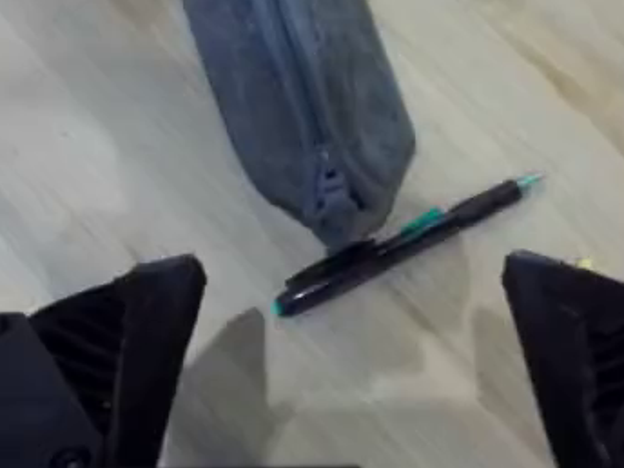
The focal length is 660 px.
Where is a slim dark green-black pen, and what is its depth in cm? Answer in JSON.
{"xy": [401, 247], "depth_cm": 30.9}
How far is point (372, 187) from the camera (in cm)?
26.4
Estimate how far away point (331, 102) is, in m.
0.241
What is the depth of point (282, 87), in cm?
24.1
